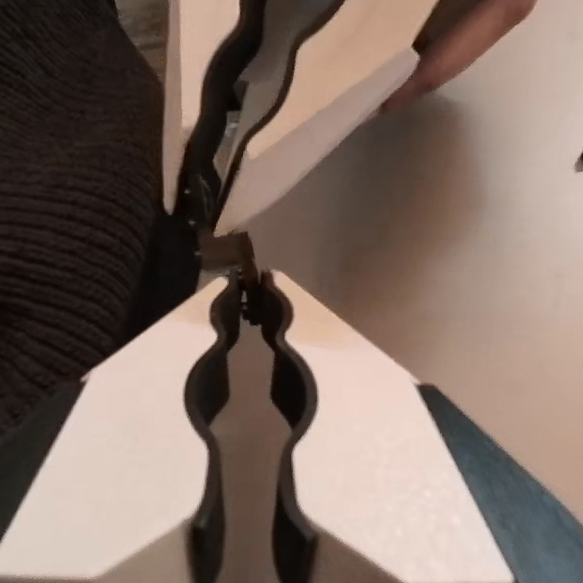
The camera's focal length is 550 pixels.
Q: What's the camera depth reading for the spot at x=505, y=231? (Unit: inches)
A: 8.0
Q: the spot at x=462, y=390 or the spot at x=418, y=529 nearer to camera
A: spot at x=418, y=529
Q: I need to know which is nearer the camera, the spot at x=67, y=94 or the spot at x=408, y=496.
A: spot at x=408, y=496
Q: Please determine how far apart the spot at x=505, y=231 and the spot at x=462, y=390 are. (Unit: inches)
A: 2.4
Q: Please determine how far apart the spot at x=153, y=9 and the spot at x=418, y=529 are. (Unit: inches)
A: 65.6
Q: ok so the spot at x=153, y=9 and the spot at x=84, y=306, which one is further away from the camera in this shot
A: spot at x=153, y=9
Q: Q: distance between the spot at x=67, y=94 and the spot at x=408, y=496? (Unit: inches)
A: 8.0
